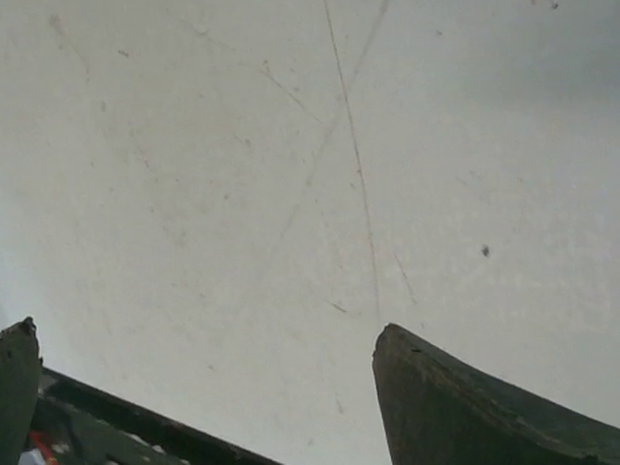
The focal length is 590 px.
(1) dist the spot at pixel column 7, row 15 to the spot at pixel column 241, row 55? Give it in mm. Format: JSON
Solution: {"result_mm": 181}
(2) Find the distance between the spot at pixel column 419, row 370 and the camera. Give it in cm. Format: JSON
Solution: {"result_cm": 12.1}
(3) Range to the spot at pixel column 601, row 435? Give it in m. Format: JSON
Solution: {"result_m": 0.085}
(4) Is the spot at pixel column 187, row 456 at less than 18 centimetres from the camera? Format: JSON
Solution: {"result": false}
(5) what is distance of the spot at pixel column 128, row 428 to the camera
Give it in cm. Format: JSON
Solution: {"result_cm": 45.4}
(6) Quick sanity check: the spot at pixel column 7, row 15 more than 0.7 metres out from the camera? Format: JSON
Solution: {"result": false}
